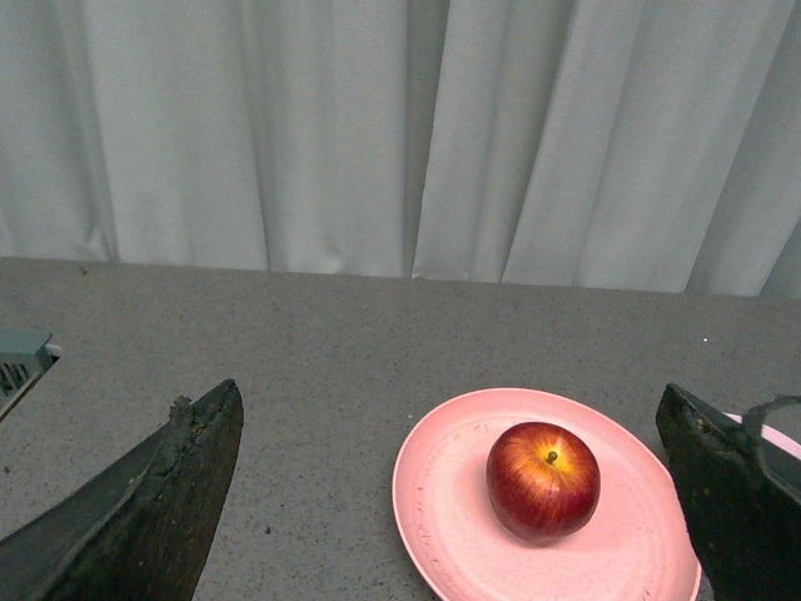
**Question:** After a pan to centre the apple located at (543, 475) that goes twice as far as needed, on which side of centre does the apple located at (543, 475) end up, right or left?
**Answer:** left

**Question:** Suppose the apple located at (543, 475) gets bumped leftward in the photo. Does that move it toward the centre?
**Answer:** yes

